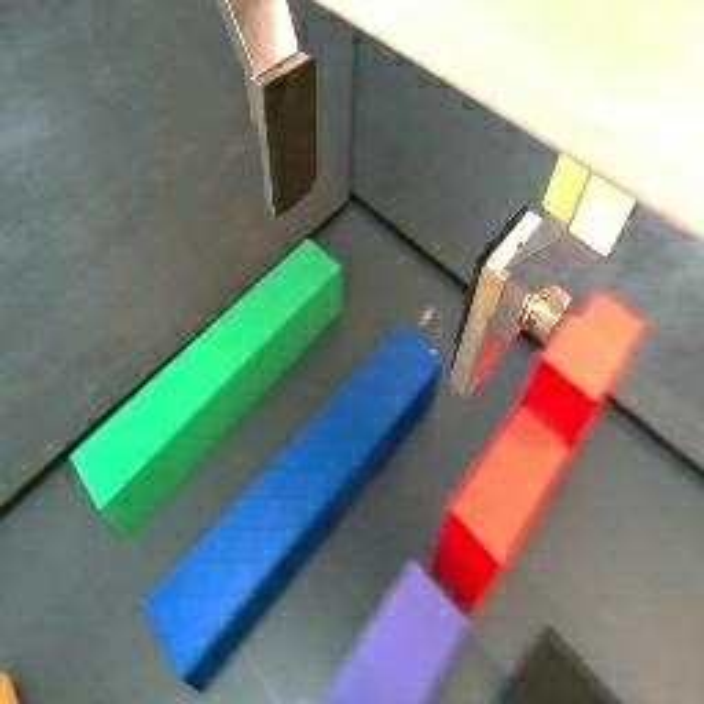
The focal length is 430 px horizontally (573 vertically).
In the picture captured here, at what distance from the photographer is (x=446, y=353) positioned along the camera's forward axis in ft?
1.09

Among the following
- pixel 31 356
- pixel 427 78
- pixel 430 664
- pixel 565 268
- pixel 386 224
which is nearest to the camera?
pixel 565 268

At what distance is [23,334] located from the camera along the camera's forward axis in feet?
0.91

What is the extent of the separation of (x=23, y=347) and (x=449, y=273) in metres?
0.32

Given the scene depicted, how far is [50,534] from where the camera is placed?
27.1 cm

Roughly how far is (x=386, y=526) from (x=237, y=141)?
0.26 m

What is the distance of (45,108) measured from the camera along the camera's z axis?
28.4 centimetres

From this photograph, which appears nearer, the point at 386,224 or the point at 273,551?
the point at 273,551

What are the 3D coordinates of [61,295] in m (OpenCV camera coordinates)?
(-0.190, -0.030, 0.288)

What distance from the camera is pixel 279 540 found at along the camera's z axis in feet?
0.76

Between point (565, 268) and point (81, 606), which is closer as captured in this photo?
point (565, 268)

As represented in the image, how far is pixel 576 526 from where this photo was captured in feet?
0.88

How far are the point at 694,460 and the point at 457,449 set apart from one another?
0.15 metres

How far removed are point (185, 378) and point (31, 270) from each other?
4.47 inches

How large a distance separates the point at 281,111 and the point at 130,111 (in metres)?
0.21

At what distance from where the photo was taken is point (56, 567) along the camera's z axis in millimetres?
262

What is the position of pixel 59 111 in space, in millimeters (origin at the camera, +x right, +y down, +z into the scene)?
(-192, -123, 287)

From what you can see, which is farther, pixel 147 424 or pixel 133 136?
pixel 133 136

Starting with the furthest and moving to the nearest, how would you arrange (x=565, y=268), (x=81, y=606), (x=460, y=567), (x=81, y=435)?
(x=81, y=435)
(x=81, y=606)
(x=460, y=567)
(x=565, y=268)

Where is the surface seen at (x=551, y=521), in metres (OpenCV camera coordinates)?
(0.132, 0.079, 0.271)

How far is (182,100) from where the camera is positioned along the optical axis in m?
0.33

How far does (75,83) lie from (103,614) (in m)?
0.26

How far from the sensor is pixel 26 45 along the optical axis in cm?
27.8
